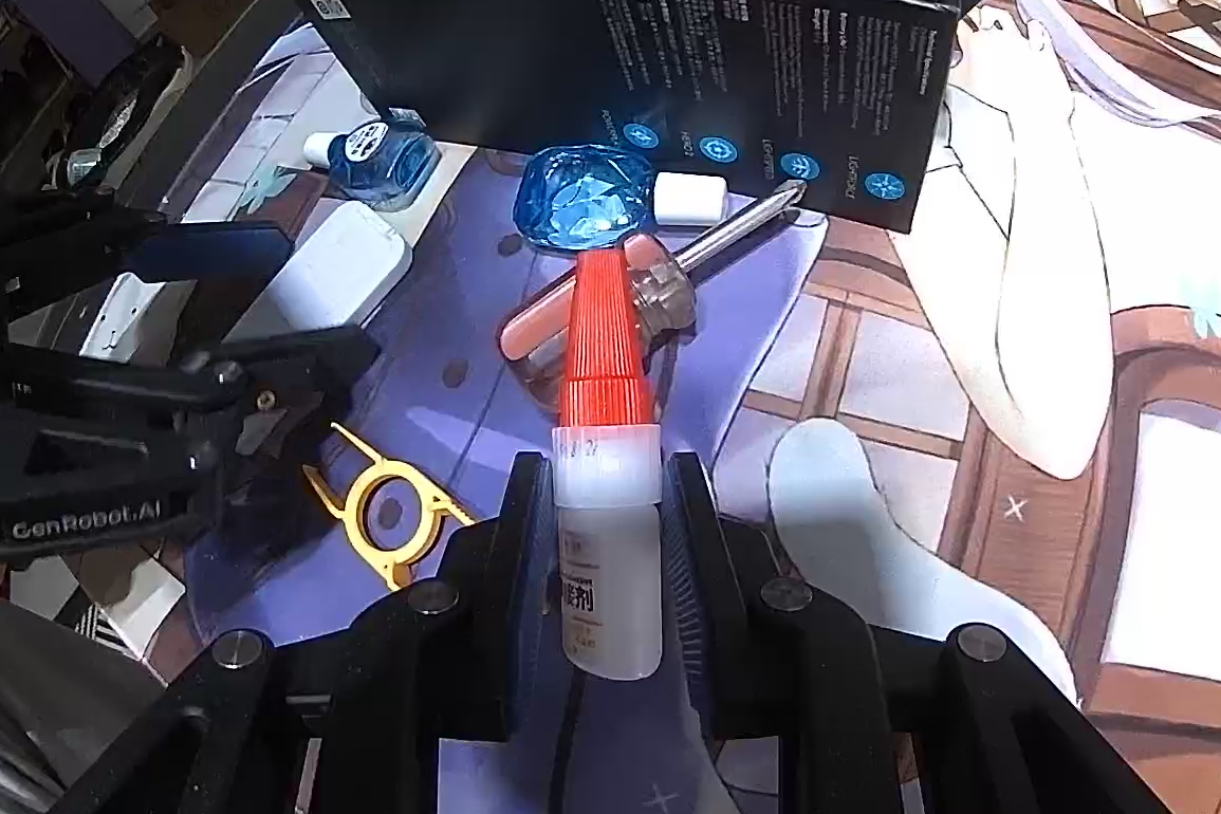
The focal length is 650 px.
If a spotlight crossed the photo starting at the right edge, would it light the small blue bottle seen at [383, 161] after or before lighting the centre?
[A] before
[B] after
[B]
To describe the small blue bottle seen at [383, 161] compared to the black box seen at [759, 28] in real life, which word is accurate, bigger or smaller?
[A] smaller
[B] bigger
[A]
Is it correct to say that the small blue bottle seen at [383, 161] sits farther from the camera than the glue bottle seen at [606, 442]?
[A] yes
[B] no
[A]
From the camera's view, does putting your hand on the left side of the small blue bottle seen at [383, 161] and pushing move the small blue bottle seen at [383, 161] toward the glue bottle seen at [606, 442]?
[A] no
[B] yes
[B]
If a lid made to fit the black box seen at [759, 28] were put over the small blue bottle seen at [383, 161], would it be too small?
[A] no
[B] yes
[A]
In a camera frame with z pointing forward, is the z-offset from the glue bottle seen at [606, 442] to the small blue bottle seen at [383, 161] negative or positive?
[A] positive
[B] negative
[A]
